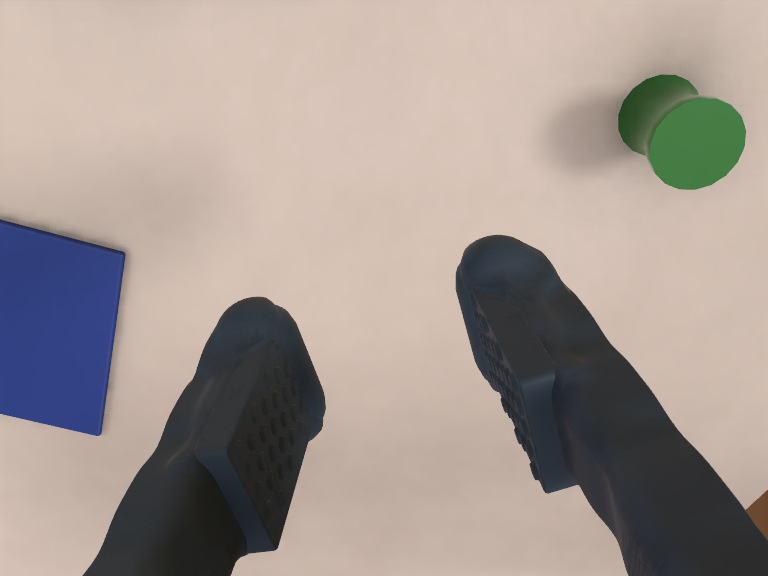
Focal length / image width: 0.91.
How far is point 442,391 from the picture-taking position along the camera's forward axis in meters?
0.294

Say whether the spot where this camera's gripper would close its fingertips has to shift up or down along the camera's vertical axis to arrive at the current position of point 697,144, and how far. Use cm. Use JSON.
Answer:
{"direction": "up", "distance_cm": 5.2}

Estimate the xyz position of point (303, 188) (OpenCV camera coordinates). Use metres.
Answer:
(-0.029, -0.036, 0.253)

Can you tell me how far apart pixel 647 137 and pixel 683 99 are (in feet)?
0.047

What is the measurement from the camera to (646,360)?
0.286 metres

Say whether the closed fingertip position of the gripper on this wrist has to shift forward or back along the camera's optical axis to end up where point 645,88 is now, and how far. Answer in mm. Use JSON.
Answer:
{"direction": "forward", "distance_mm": 96}

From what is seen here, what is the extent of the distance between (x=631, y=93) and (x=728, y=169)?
0.043 metres

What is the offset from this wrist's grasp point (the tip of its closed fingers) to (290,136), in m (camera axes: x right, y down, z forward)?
(-0.033, -0.062, 0.109)

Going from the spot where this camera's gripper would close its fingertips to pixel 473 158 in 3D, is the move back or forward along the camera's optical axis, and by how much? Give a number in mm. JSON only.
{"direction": "forward", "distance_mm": 111}

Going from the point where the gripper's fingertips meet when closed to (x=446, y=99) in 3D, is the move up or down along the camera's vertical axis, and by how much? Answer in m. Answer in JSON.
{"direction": "up", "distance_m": 0.073}

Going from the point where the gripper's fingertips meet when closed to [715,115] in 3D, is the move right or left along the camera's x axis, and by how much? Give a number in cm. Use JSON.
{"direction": "right", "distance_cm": 9.6}

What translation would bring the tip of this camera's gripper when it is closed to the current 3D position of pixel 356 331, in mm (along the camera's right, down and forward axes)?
(-12, 8, 146)

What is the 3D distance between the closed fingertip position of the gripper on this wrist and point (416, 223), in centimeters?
12.8

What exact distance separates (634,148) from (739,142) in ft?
0.129

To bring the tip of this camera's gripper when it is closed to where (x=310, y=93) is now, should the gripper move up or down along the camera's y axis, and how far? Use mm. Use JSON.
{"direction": "up", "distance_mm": 75}

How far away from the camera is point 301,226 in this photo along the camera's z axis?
10.23 inches

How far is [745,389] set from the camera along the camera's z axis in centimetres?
29.2

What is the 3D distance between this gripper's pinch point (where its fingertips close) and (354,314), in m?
0.142

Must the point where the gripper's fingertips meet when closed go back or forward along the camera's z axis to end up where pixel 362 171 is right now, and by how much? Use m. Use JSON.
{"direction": "forward", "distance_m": 0.114}

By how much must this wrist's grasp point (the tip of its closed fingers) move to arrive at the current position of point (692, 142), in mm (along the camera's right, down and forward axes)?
(91, -52, 73)
